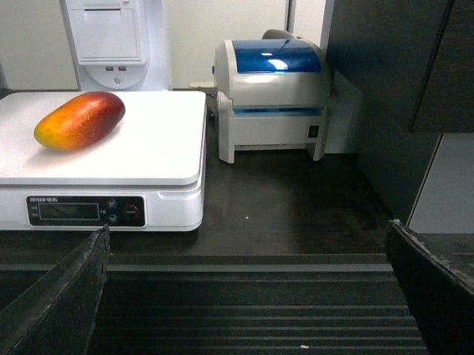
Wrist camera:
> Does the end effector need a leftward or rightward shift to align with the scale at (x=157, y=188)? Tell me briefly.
It's left for the scale at (x=157, y=188).
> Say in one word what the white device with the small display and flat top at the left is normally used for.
Weighing
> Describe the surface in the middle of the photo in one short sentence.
It is a dark, shiny surface with a brownish-black tone.
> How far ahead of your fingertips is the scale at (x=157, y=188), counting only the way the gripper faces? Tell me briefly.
229 mm more.
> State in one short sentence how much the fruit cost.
The photo doesn't show what the fruit cost, so I can't tell.
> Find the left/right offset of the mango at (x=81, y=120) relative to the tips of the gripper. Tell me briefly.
I'd say 165 mm left.
